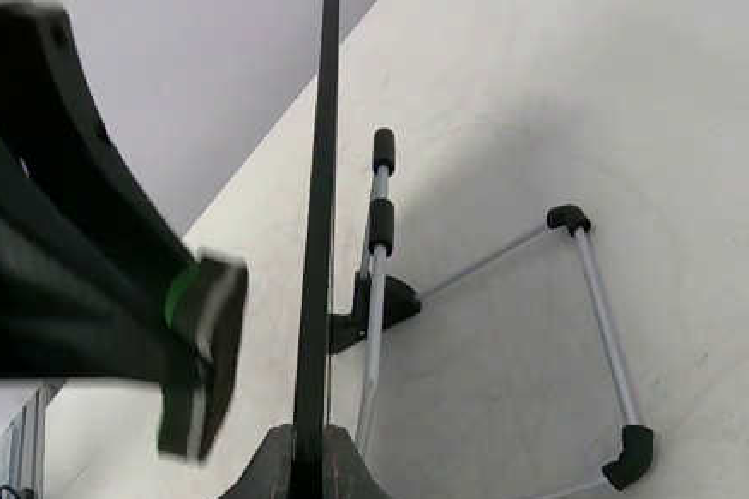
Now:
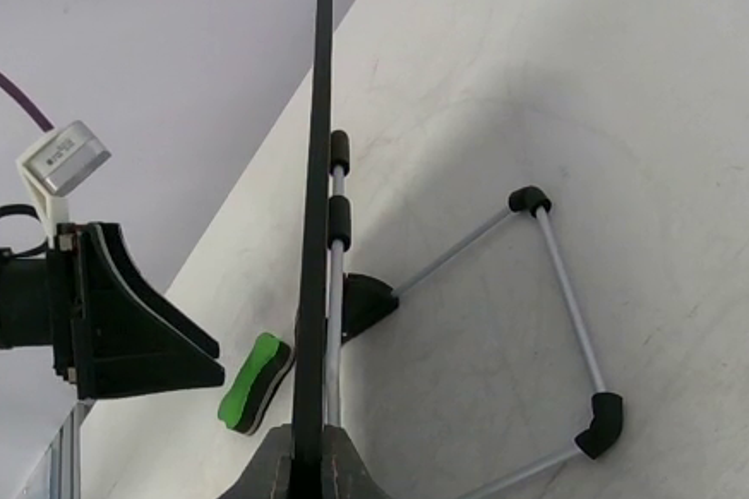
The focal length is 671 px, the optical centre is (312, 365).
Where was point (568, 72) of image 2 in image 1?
[587, 111]
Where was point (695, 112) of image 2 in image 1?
[713, 167]
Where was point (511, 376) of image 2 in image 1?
[514, 403]
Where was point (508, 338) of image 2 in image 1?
[512, 366]
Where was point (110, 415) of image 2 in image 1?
[80, 399]
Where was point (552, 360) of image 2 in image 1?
[557, 393]
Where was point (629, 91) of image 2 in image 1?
[649, 138]
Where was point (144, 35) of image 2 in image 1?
[154, 18]
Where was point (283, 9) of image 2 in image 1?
[296, 9]
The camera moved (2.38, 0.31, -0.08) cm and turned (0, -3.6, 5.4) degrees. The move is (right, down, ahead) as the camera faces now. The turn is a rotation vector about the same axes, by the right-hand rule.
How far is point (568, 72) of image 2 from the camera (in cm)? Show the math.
Same point in image 1: (587, 111)
Lens distortion: small
Corrected for the turn = (587, 111) rotated by (0, 3.6, -5.4) degrees = (611, 77)
Disparity in x = 611 - 568 = 43 px
Pixels from centre = 611 - 312 = 299 px
Depth = (focal length · move right - pixels from centre · move ahead) / disparity = (671 · 2.38 - 299 · (-0.08)) / 43 = (1596.98 - (-23.92)) / 43 = 1620.9 / 43 = 37.7 cm
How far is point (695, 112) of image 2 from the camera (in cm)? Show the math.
Same point in image 1: (713, 167)
Lens distortion: small
Corrected for the turn = (713, 167) rotated by (0, 3.6, -5.4) degrees = (751, 119)
Disparity in x = 751 - 695 = 56 px
Pixels from centre = 751 - 312 = 439 px
Depth = (focal length · move right - pixels from centre · move ahead) / disparity = (671 · 2.38 - 439 · (-0.08)) / 56 = (1596.98 - (-35.12)) / 56 = 1632.1 / 56 = 29.1 cm
